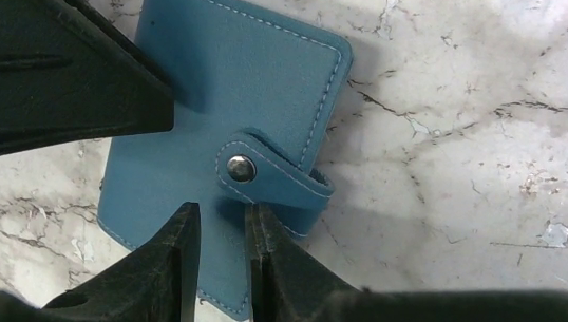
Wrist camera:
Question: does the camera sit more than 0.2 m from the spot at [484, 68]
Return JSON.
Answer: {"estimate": false}

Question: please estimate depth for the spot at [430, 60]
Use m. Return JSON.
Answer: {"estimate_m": 0.139}

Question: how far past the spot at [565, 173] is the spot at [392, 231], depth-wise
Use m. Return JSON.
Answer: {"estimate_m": 0.023}

